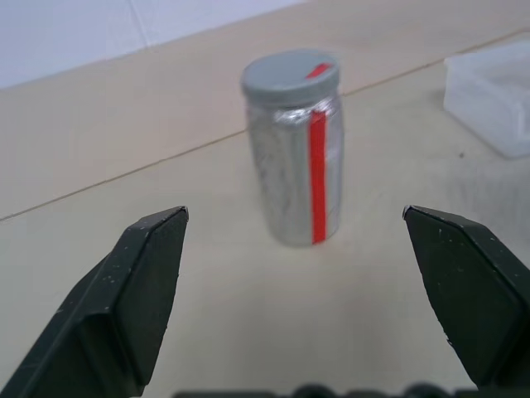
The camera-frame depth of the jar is 19 centimeters.
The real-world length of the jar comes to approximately 12 centimeters.
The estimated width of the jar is 5 centimeters.
